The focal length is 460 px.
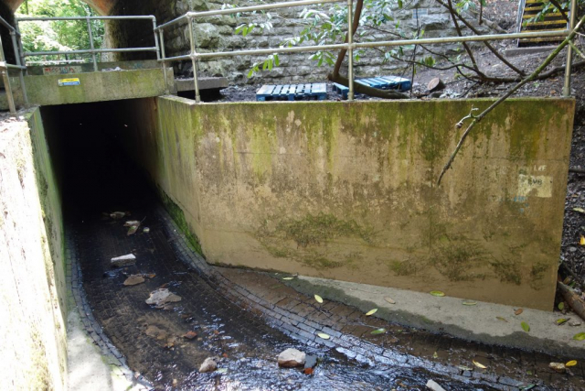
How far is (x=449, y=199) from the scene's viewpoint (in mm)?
4301

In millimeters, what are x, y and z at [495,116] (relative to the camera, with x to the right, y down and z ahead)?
(1743, -674, 3959)

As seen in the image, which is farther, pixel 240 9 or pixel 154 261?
pixel 154 261

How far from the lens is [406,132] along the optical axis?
14.1 ft

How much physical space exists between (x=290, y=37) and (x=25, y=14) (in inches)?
675

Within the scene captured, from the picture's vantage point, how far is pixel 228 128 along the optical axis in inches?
198

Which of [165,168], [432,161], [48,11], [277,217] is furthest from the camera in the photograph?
[48,11]

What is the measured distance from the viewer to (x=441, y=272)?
4488 mm

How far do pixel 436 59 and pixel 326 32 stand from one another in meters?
4.14

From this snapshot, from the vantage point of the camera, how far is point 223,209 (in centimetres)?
529

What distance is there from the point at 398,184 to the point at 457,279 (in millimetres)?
1073

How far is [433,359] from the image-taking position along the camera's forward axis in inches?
145

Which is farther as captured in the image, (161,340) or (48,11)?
(48,11)

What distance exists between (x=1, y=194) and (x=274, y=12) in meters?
7.36

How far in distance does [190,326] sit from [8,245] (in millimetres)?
2440

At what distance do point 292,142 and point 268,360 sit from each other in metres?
2.17

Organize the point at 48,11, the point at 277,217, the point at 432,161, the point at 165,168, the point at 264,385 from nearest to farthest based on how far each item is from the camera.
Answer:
the point at 264,385
the point at 432,161
the point at 277,217
the point at 165,168
the point at 48,11

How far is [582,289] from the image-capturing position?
13.7 ft

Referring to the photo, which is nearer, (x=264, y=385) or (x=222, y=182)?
(x=264, y=385)

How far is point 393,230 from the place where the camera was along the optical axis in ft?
15.0

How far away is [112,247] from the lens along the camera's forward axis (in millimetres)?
6184

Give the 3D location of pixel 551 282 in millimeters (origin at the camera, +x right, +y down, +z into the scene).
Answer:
(2308, 773, 4113)

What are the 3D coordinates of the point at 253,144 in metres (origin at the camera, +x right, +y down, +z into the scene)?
(-0.42, -0.55, 4.97)
